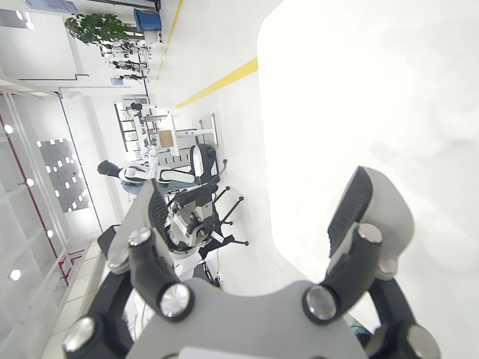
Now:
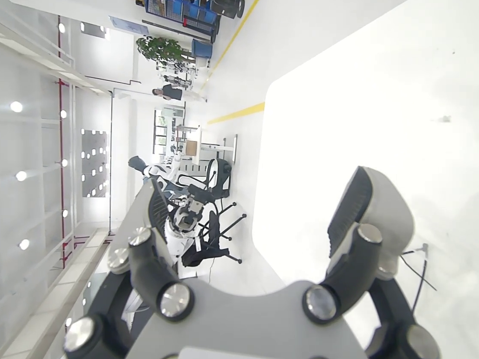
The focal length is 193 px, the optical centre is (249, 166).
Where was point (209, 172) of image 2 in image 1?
[193, 160]
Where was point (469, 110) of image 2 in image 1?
out of view
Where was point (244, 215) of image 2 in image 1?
[241, 197]
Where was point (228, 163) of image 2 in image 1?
[210, 147]
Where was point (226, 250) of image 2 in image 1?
[231, 236]
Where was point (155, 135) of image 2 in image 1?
[124, 132]
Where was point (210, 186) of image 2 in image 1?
[197, 175]
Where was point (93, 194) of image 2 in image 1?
[74, 207]
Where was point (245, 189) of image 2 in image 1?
[236, 171]
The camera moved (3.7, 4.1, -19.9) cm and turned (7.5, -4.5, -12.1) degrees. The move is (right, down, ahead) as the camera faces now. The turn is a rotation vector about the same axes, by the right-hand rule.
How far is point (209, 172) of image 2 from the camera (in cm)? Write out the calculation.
In image 1: (193, 160)
Lens distortion: small
Corrected for the turn = (193, 160) rotated by (-7.5, 4.5, 12.1) degrees = (209, 175)
Parallax in y = 175 - 172 = 3 px, too small to triangulate
Depth ≈ 329.7 cm
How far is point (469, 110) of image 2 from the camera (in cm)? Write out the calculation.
In image 1: out of view, so can't triangulate
Depth ≈ 20.9 cm
